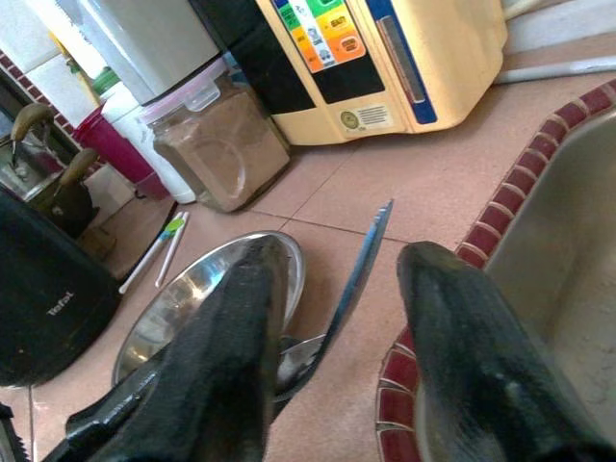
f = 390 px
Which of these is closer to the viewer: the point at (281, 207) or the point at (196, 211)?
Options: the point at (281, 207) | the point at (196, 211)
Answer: the point at (281, 207)
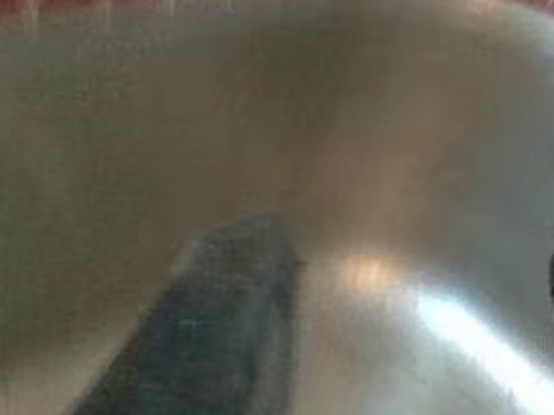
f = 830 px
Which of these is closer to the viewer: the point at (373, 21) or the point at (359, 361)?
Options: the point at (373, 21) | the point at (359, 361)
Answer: the point at (373, 21)
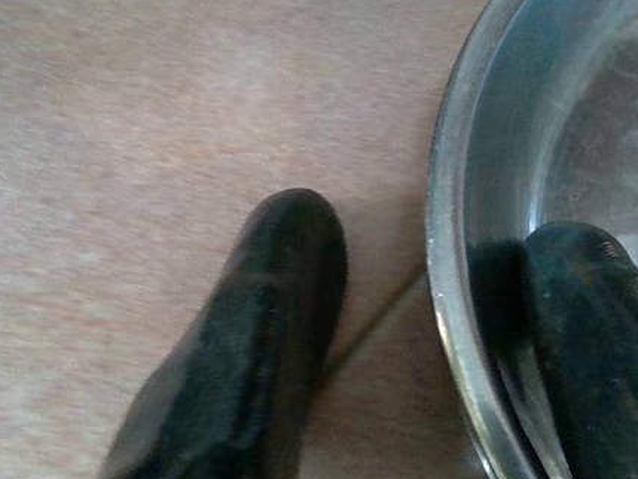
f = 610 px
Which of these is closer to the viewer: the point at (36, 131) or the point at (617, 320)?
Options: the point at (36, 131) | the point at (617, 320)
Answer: the point at (617, 320)
